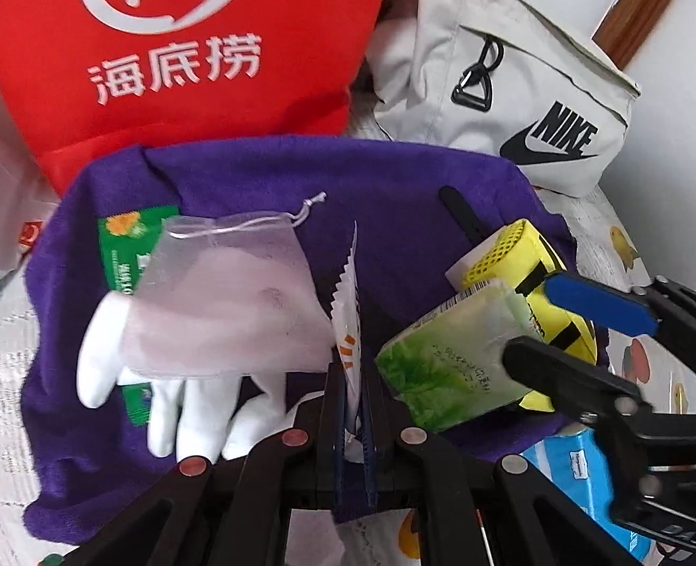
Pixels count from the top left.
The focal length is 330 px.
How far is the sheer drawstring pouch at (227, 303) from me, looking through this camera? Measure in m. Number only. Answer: 0.126
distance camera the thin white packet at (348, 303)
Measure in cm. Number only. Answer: 10.0
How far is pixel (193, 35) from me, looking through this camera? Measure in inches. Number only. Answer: 4.4
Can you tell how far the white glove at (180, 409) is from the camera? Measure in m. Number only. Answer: 0.114
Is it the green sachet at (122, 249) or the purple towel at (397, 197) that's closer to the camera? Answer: green sachet
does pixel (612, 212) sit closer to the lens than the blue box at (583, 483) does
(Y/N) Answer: N
